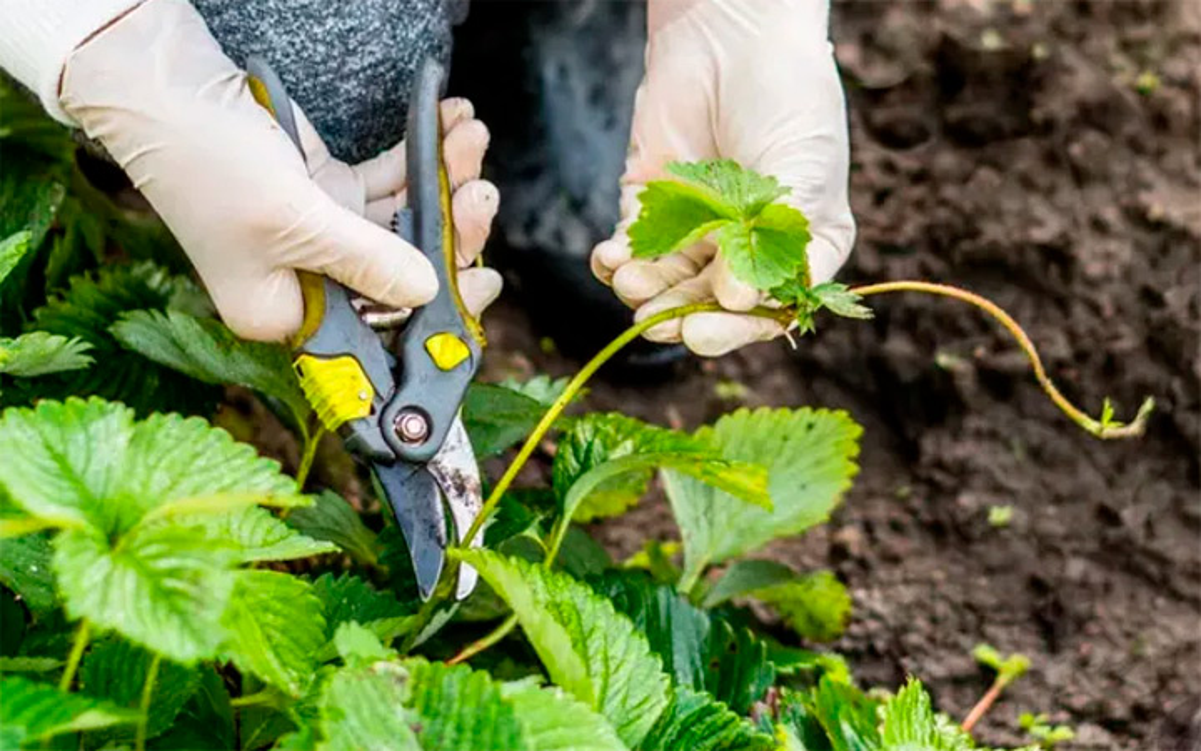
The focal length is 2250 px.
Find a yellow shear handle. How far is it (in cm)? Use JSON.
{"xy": [314, 371], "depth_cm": 85.1}
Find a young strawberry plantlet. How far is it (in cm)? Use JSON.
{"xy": [784, 261], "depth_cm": 76.9}
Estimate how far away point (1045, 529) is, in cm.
112.6
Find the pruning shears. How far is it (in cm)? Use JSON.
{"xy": [407, 372], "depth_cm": 85.8}
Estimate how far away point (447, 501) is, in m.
0.857
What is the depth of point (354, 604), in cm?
82.7
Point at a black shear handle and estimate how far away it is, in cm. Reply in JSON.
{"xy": [446, 316], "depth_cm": 87.3}
